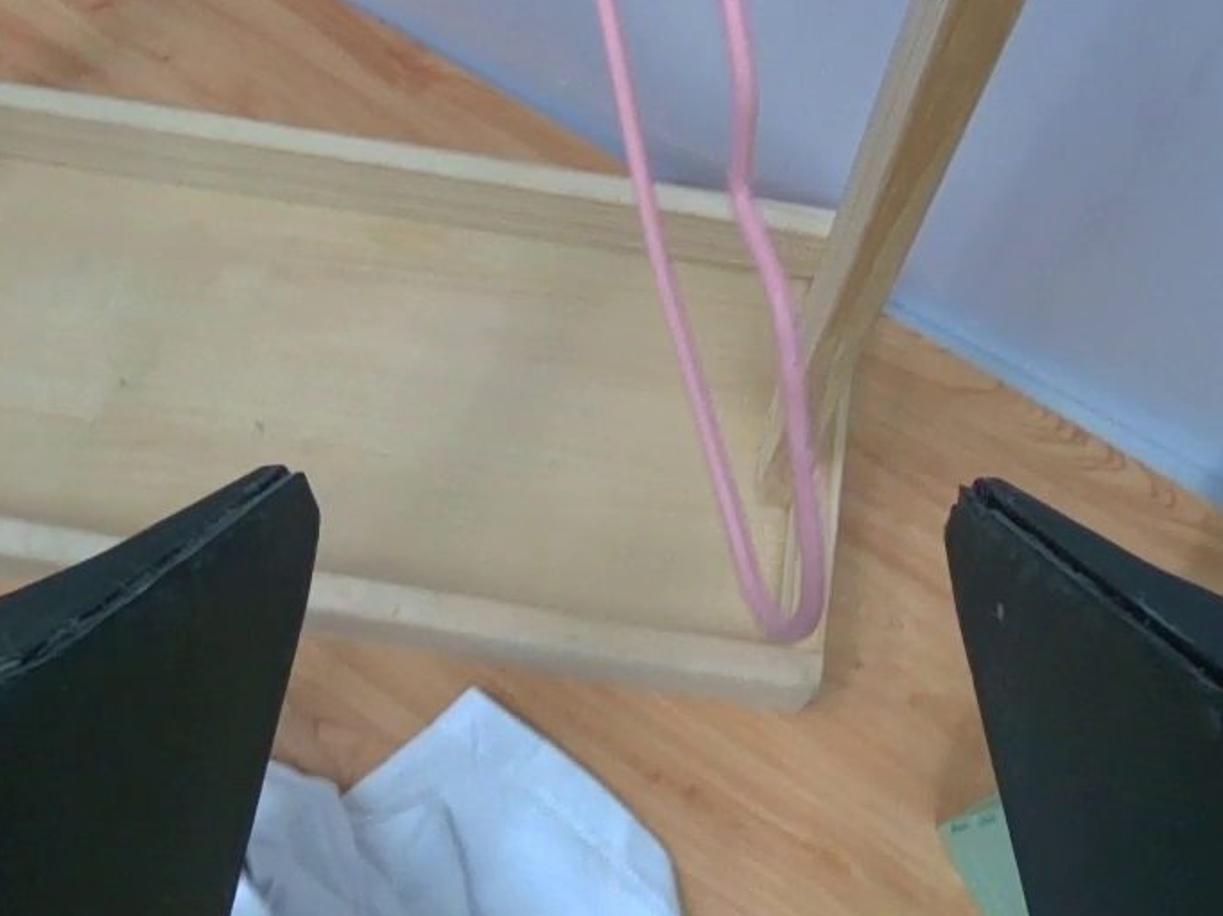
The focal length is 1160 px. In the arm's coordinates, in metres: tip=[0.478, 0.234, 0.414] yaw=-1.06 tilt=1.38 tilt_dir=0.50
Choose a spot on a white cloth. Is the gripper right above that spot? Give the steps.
White cloth: at (461, 886)
Spot straight below the gripper: (579, 828)
Error right in the image ≈ -0.049 m
Error up in the image ≈ -0.023 m
Image right, in the arm's axes = (cos(yaw), sin(yaw)) = (cos(-1.06), sin(-1.06)) = (0.489, -0.872)
Image up, in the arm's axes = (-sin(yaw), cos(yaw)) = (0.872, 0.489)
Move = error right × image right + error up × image up = -0.049 × (0.489, -0.872) + (-0.023) × (0.872, 0.489) = (-0.044, 0.031) m
Goal = tip + move = (0.478, 0.234) + (-0.044, 0.031) = (0.434, 0.265) m
Distance to move = √((-0.044)² + 0.031²) = 0.054 m
Lined up (within 0.02 m)? 0.054 ≥ 0.02, so no
